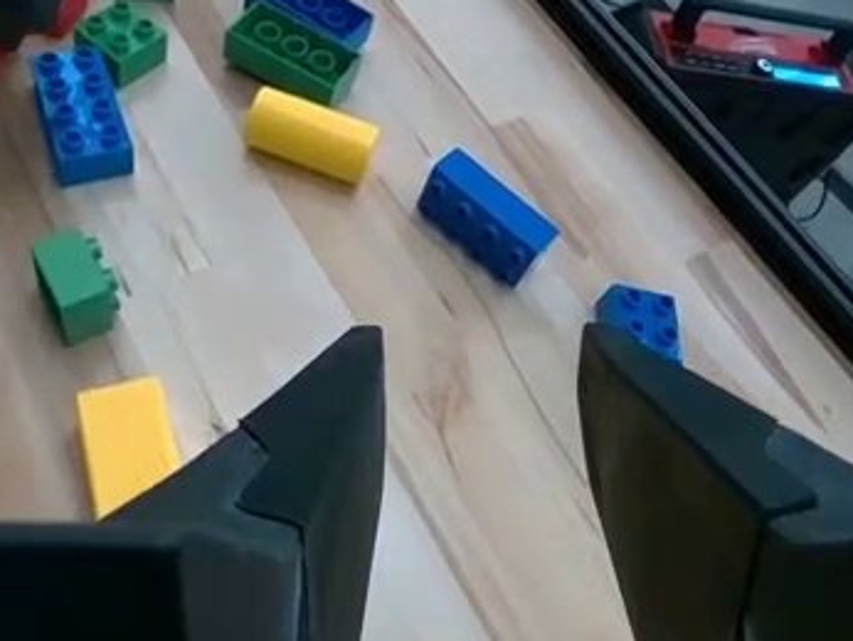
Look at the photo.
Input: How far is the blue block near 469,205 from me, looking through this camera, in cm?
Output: 37 centimeters from the camera.
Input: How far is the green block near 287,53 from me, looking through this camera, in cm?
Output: 41 centimeters from the camera.
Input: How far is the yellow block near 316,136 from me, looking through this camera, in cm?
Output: 38 centimeters from the camera.
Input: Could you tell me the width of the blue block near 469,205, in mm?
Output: Around 36 millimeters across.
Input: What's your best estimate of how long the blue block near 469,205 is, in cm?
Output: I'd say 6 centimeters.
